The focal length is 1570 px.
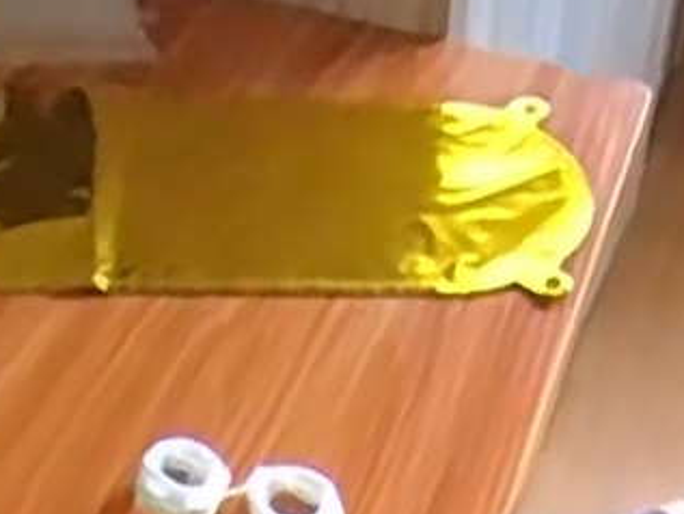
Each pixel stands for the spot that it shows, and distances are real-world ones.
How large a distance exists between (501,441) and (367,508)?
0.052 m

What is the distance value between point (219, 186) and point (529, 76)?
5.63 inches

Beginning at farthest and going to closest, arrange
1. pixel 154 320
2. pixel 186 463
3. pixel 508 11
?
1. pixel 508 11
2. pixel 154 320
3. pixel 186 463

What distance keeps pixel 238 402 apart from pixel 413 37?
0.221m

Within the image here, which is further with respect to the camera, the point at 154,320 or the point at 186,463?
the point at 154,320

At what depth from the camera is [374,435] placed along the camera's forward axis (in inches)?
19.88

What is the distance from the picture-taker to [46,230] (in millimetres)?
563

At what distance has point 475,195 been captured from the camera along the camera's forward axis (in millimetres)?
637

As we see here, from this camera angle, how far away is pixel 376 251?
690 mm

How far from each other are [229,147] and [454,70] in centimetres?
10.2

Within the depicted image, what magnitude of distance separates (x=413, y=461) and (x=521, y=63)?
0.225 metres

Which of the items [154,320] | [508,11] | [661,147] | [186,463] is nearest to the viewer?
[186,463]

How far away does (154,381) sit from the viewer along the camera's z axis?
1.682 feet

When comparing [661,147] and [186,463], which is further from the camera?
[661,147]

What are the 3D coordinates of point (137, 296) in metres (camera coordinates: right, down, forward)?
(-0.071, 0.014, 0.544)

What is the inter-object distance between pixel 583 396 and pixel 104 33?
54.68 inches

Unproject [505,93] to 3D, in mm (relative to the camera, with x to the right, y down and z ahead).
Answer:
(69, -69, 659)

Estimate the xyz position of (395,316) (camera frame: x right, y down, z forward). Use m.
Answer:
(0.019, 0.021, 0.552)

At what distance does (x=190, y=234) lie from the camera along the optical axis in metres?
0.694

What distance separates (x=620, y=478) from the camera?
6.754ft

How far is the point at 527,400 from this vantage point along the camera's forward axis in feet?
1.696

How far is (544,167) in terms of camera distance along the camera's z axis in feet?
2.023

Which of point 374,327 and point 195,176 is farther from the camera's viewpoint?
point 195,176
